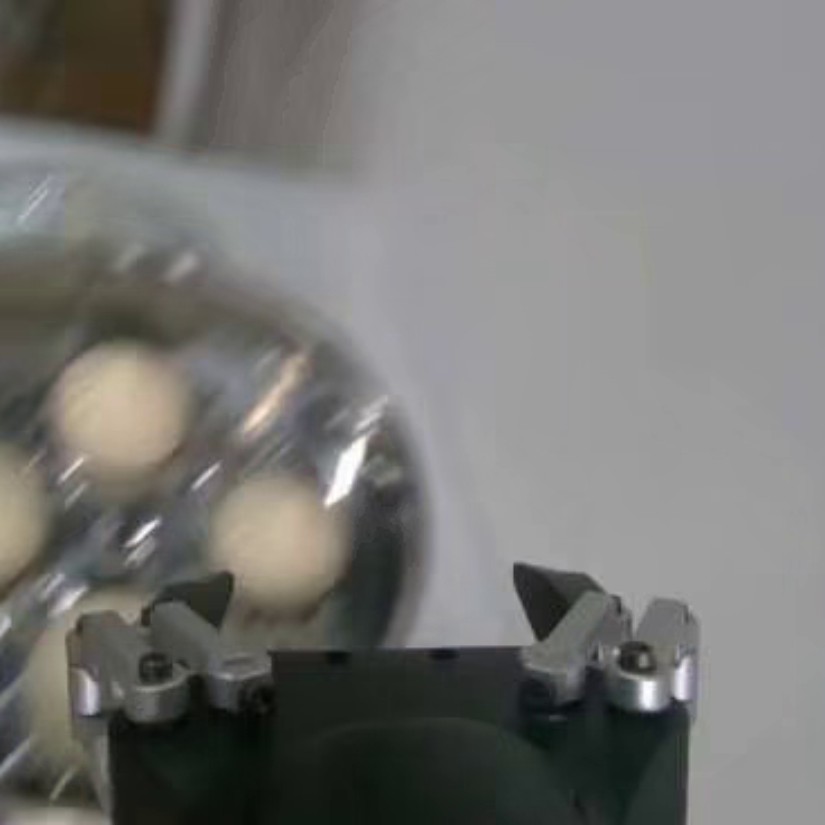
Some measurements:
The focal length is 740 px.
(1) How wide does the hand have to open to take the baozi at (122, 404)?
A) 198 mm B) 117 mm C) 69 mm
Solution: C) 69 mm
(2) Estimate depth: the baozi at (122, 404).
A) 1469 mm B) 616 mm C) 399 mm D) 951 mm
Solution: C) 399 mm
